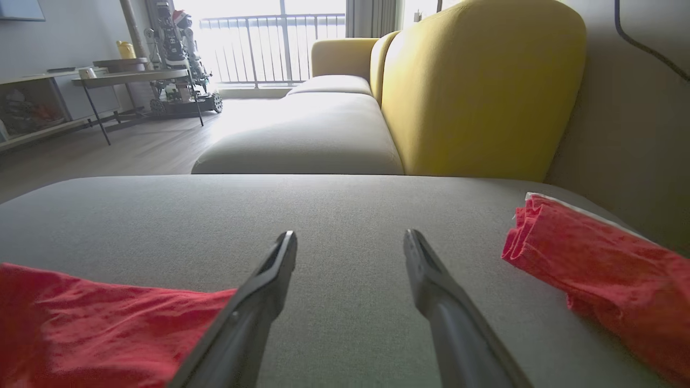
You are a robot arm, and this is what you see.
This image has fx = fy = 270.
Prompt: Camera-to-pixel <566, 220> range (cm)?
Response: Pixel <566, 220> is at a depth of 25 centimeters.

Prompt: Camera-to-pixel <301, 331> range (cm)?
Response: Pixel <301, 331> is at a depth of 22 centimeters.

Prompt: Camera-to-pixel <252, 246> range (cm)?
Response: Pixel <252, 246> is at a depth of 30 centimeters.

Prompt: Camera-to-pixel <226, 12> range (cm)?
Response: Pixel <226, 12> is at a depth of 338 centimeters.

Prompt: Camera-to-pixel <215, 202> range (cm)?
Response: Pixel <215, 202> is at a depth of 39 centimeters.

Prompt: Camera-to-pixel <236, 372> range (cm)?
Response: Pixel <236, 372> is at a depth of 6 centimeters.

